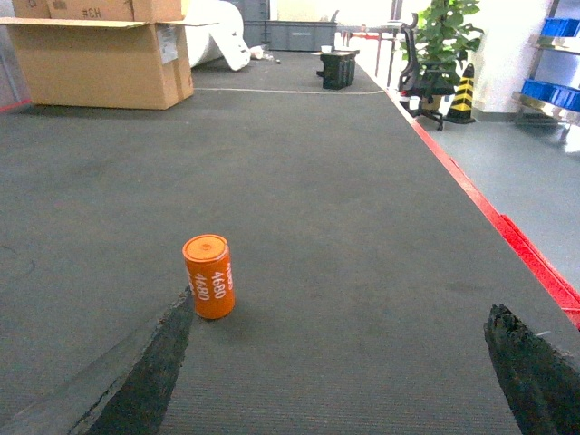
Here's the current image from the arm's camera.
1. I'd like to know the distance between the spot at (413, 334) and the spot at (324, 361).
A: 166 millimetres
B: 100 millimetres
B: 100 millimetres
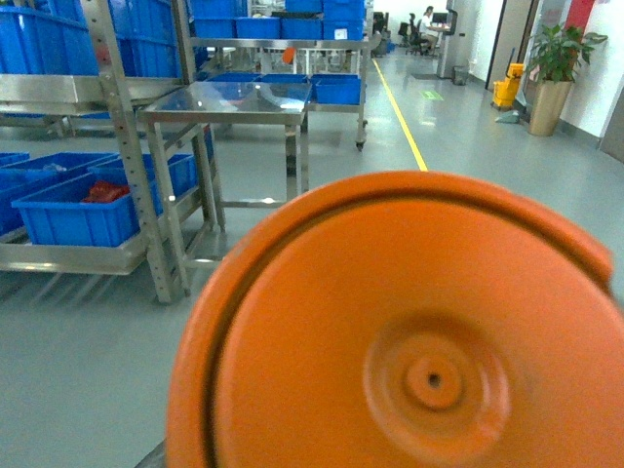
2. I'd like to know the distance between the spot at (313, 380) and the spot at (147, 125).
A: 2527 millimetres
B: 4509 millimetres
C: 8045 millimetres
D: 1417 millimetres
D: 1417 millimetres
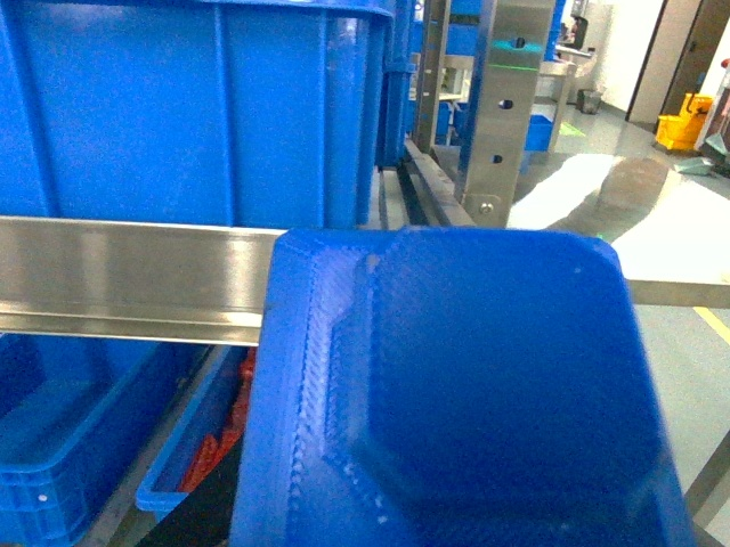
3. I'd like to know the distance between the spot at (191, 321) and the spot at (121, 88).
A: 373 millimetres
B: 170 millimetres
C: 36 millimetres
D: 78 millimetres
B: 170 millimetres
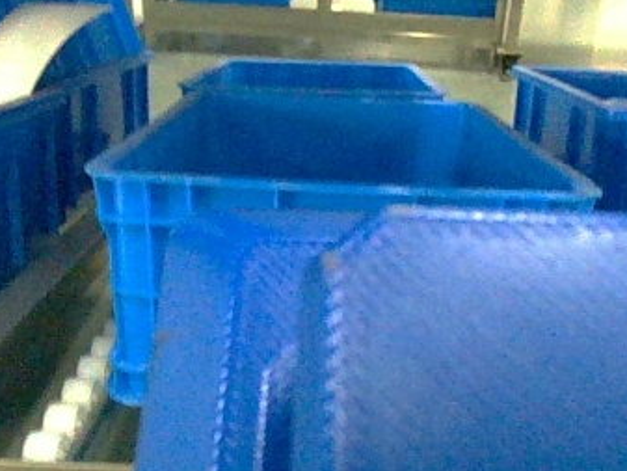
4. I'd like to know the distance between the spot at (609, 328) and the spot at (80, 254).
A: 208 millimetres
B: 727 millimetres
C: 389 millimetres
B: 727 millimetres
